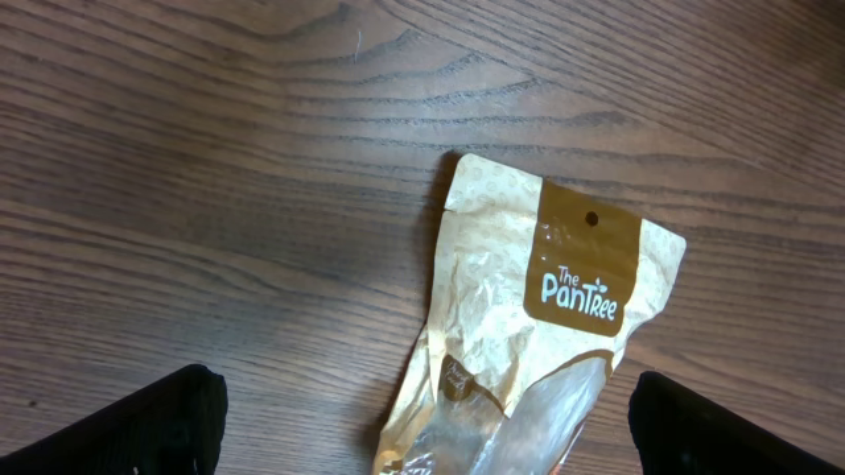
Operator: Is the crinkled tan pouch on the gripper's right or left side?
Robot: Right
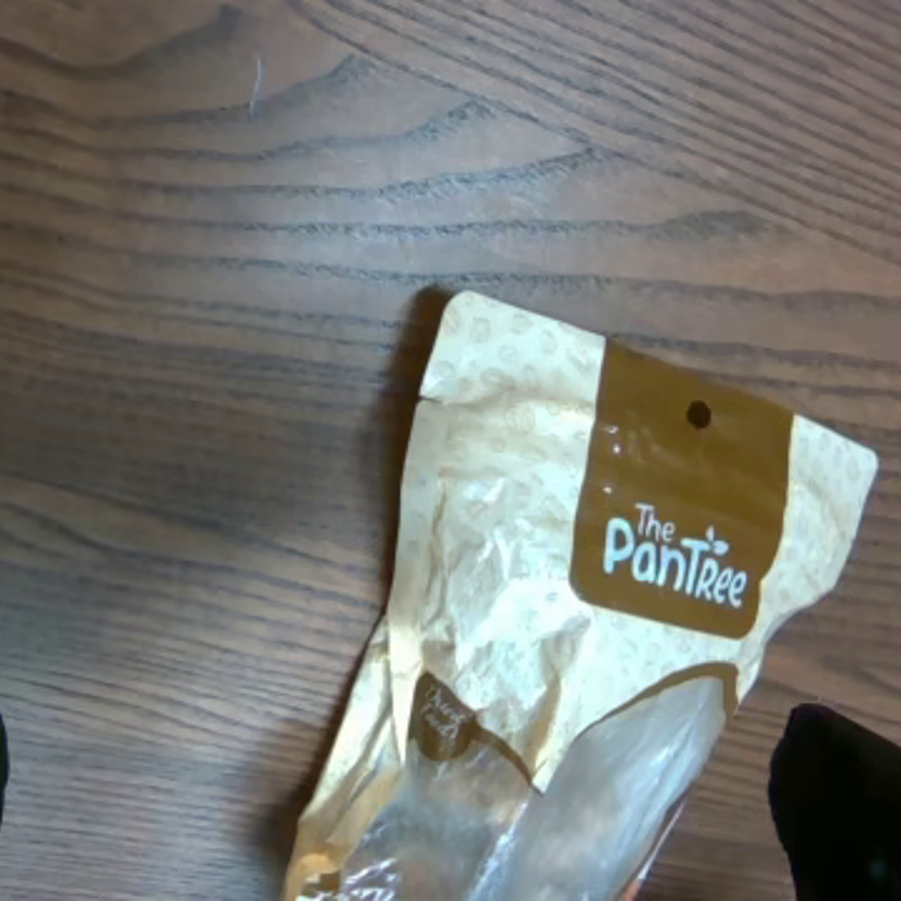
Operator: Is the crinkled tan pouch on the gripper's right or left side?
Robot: Right
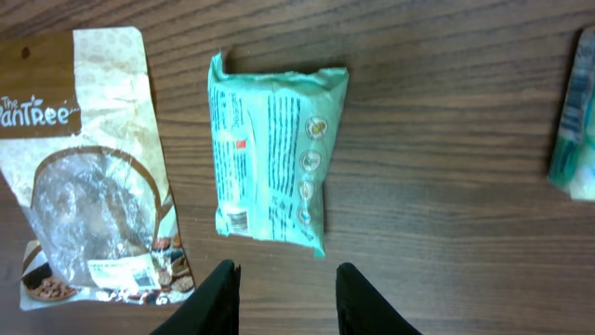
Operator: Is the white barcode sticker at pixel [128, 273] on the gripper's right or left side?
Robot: Left
